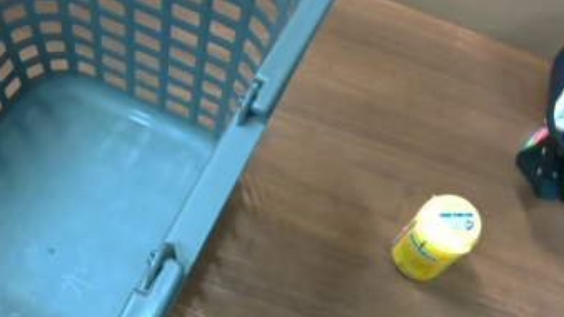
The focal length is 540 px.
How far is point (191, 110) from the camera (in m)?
0.535
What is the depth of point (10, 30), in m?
0.483
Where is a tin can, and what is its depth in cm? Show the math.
Position in the image: (434, 242)
Edge pixels: (415, 217), (457, 258)
Span in the image = sqrt((457 - 415)^2 + (258 - 217)^2) = 59 px
Physical span ≈ 5.1 cm
Depth = focal length * physical span / span in the image = 540 * 5.1 / 59 = 46.7 cm
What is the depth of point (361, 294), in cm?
54.1
